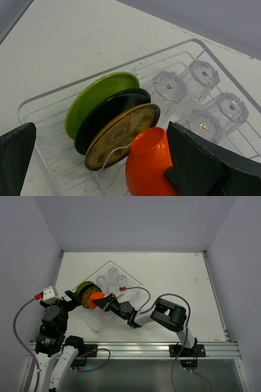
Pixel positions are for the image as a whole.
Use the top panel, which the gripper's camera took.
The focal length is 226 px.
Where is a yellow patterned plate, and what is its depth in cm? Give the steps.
Location: (122, 137)
Opposite edges: (88, 168), (153, 103)
Size in the image = sqrt((153 - 88)^2 + (168 - 103)^2) = 92 px
Actual size: about 14.2 cm
Depth = focal length * actual size / size in the image = 226 * 14.2 / 92 = 34.9 cm
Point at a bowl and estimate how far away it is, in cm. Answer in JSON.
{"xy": [154, 170], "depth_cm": 25.6}
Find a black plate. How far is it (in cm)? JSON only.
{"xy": [108, 118], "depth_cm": 31.9}
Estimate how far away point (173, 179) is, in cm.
23.2
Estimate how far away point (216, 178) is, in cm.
8.2
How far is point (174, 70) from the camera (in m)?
0.578
